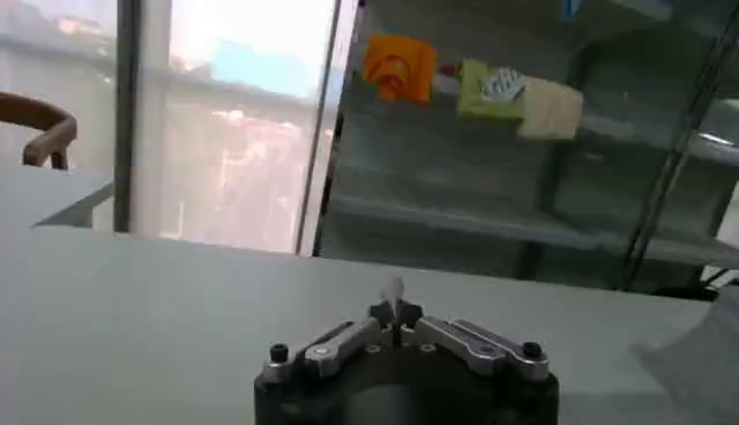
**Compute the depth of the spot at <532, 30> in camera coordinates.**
1.39 meters

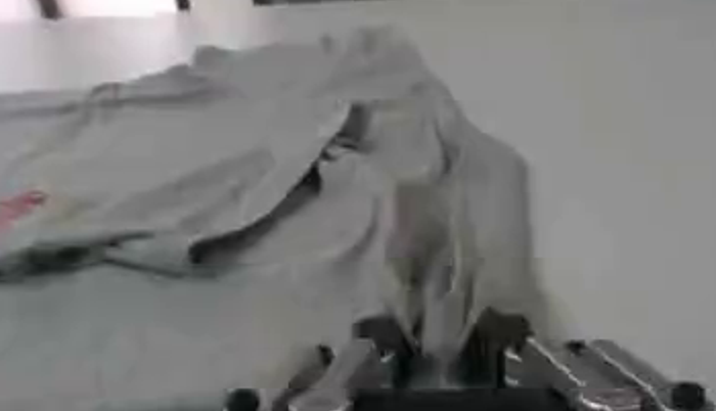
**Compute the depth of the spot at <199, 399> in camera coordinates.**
0.24 meters

